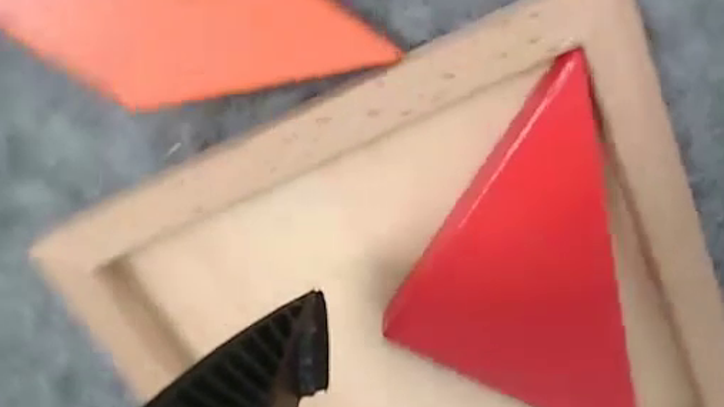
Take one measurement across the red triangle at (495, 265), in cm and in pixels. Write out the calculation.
True size ≈ 4.3 cm
Opposite edges: (407, 278), (613, 249)
Size in the image = √((613 - 407)² + (278 - 249)²) = 208 px
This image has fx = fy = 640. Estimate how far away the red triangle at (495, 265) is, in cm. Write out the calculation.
Depth = focal length · true size / size in the image = 640 · 4.3 / 208 = 13.2 cm
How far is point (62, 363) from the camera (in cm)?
15.3
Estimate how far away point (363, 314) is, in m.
0.147
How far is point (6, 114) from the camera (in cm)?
12.8
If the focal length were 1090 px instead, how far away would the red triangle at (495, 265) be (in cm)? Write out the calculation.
Depth = focal length · true size / size in the image = 1090 · 4.3 / 208 = 22.5 cm
